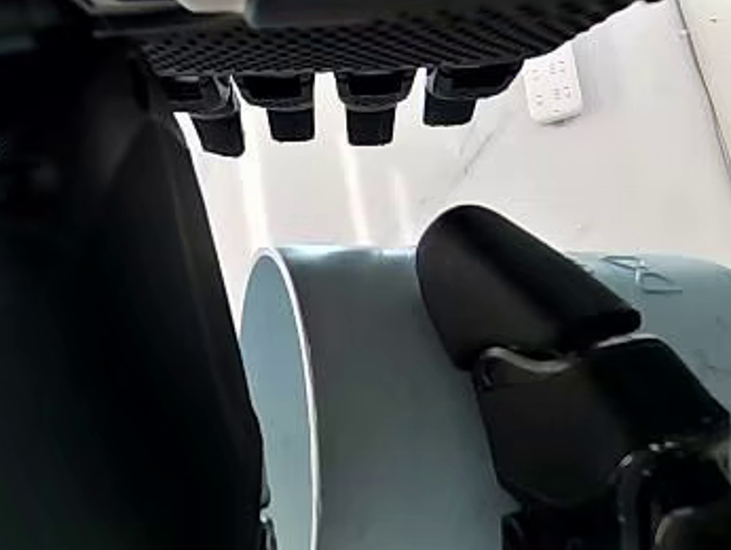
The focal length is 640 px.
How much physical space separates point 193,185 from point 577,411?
5.8 centimetres

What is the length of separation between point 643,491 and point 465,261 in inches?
1.73

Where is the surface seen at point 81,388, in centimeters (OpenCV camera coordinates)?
(-2.5, 1.0, 5.4)

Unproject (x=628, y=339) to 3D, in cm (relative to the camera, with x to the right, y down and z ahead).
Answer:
(3.6, 0.9, 9.0)

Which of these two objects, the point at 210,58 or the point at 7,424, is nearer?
the point at 7,424

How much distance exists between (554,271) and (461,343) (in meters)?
0.02

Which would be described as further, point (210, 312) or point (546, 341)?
point (546, 341)

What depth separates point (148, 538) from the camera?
0.203 feet

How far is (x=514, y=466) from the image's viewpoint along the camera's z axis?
3.96 inches

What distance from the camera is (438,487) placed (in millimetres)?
112

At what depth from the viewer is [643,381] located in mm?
84

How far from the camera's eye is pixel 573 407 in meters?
0.09

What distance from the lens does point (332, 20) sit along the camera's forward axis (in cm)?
6.2

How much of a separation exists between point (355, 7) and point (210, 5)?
1.4 centimetres

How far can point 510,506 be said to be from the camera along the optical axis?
0.383ft

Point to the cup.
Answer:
[362,468]

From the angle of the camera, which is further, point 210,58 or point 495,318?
point 495,318

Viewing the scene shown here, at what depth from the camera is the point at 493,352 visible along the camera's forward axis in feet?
0.34
